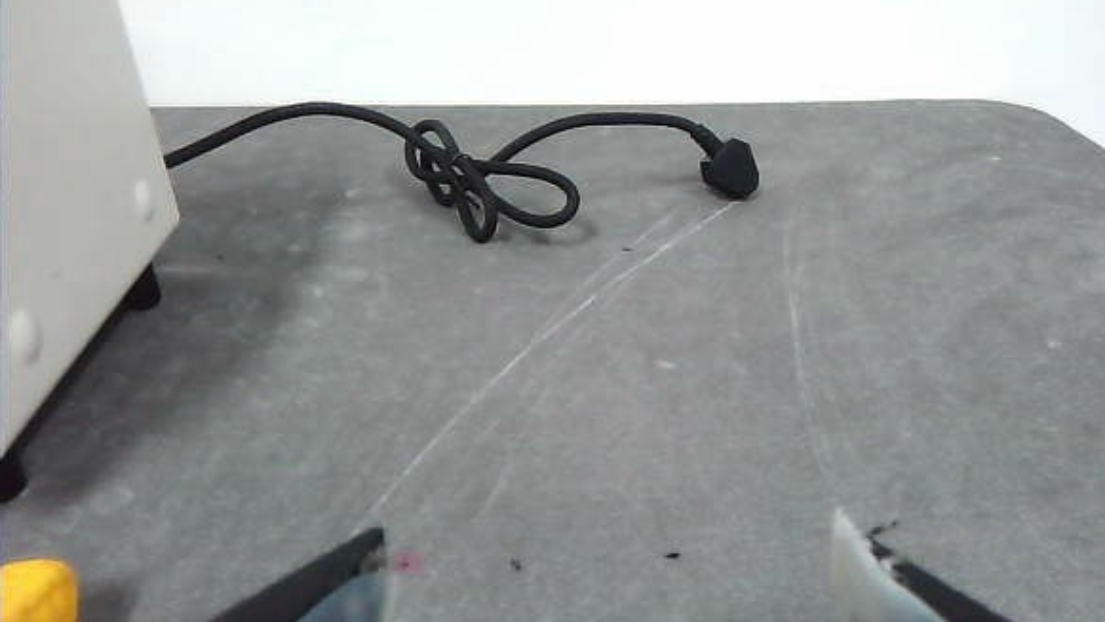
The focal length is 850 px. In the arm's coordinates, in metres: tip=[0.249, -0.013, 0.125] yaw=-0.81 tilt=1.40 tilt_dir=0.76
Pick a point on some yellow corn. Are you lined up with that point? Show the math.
Yellow corn: at (38, 588)
Going straight down, the gripper lands: below the image
Error right in the image ≈ -0.156 m
Error up in the image ≈ 0.073 m
Image right, in the arm's axes = (cos(yaw), sin(yaw)) = (cos(-0.81), sin(-0.81)) = (0.689, -0.724)
Image up, in the arm's axes = (-sin(yaw), cos(yaw)) = (0.724, 0.689)
Move = error right × image right + error up × image up = -0.156 × (0.689, -0.724) + 0.073 × (0.724, 0.689) = (-0.055, 0.163) m
Goal = tip + move = (0.249, -0.013) + (-0.055, 0.163) = (0.194, 0.150) m
Length of the move = √((-0.055)² + 0.163²) = 0.172 m
Lined up (within 0.02 m)? 0.172 ≥ 0.02, so no
